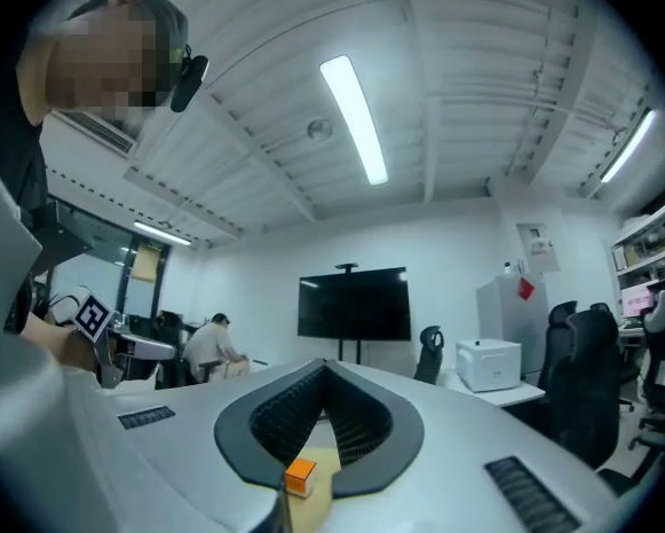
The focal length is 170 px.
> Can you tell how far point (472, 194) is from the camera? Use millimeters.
2879 mm
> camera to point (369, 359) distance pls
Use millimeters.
2562 mm
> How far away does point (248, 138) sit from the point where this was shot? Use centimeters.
197.8 cm
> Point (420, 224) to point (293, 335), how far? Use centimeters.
322.3 cm
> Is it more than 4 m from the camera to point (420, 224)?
no
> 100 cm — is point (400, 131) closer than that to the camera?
no
